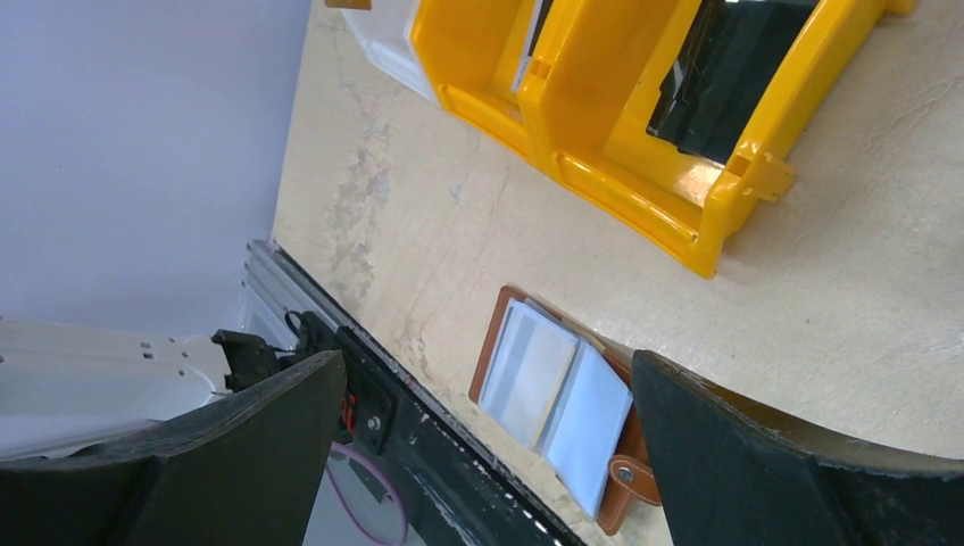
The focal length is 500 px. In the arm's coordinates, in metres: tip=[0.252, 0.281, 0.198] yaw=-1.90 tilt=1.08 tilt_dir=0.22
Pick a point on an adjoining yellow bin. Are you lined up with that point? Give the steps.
Adjoining yellow bin: at (684, 198)
Where the gripper would land if it went straight down: (714, 335)
Error right in the image ~ -0.011 m
Error up in the image ~ 0.078 m
Image right, in the arm's axes = (cos(yaw), sin(yaw)) = (cos(-1.90), sin(-1.90)) = (-0.323, -0.946)
Image up, in the arm's axes = (-sin(yaw), cos(yaw)) = (0.946, -0.323)
Move = error right * image right + error up * image up = -0.011 * (-0.323, -0.946) + 0.078 * (0.946, -0.323) = (0.077, -0.015) m
Goal = tip + move = (0.252, 0.281) + (0.077, -0.015) = (0.329, 0.266) m
Length of the move = sqrt(0.077**2 + (-0.015)**2) = 0.078 m
Lined up (within 0.02 m)? 0.078 >= 0.02, so no
